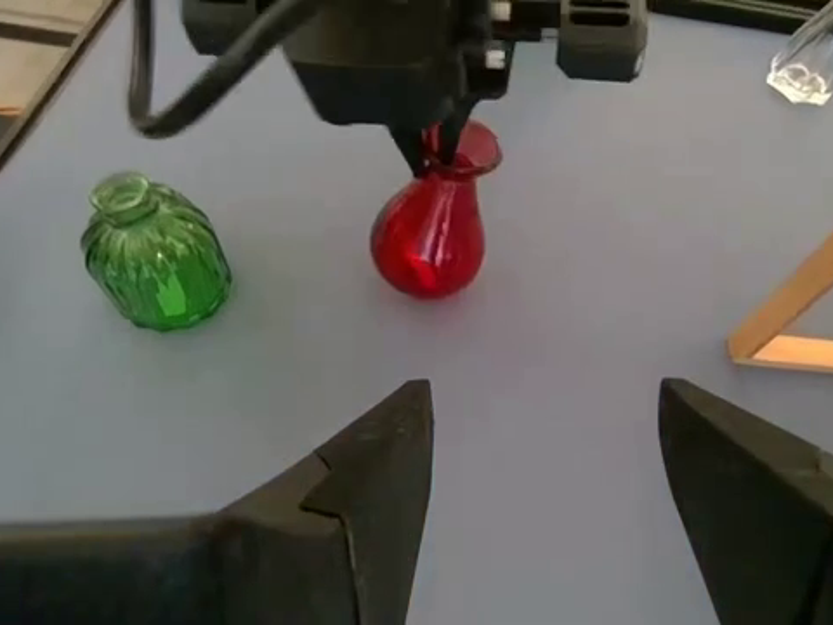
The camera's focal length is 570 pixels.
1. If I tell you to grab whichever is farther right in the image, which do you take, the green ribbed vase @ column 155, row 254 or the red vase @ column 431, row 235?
The red vase
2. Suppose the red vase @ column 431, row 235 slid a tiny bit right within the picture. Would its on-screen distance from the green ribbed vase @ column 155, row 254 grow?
Yes
